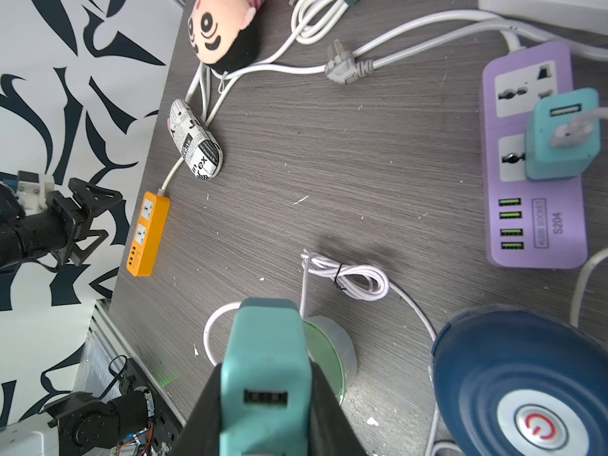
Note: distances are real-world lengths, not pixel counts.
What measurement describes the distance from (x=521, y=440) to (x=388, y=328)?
13.9cm

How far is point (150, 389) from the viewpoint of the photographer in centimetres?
43.9

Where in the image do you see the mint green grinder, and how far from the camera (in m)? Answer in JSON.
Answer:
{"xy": [326, 352], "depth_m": 0.225}

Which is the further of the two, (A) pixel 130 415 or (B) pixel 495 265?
(A) pixel 130 415

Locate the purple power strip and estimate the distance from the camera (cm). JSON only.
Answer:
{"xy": [535, 221], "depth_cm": 20.9}

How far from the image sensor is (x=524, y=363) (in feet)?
0.463

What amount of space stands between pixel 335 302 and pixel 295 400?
9.44 inches

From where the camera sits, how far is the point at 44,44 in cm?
39.5

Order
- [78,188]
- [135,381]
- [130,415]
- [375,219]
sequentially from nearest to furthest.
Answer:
[375,219], [78,188], [130,415], [135,381]

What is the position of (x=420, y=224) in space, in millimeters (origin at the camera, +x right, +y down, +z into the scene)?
(113, -3, 273)

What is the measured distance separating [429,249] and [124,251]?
0.618 meters

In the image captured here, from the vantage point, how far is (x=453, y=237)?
259mm

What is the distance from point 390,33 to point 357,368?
34.9 cm

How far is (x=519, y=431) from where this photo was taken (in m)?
0.137

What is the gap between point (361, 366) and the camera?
0.931 feet

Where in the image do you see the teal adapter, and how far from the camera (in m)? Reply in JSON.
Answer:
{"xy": [262, 331], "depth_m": 0.083}

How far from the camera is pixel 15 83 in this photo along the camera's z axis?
377 millimetres

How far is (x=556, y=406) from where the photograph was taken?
0.438ft

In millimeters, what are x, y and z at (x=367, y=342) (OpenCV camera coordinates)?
(65, 114, 283)

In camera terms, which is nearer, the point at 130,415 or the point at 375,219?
the point at 375,219

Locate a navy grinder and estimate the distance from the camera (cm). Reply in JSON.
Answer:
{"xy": [535, 375], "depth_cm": 13.8}
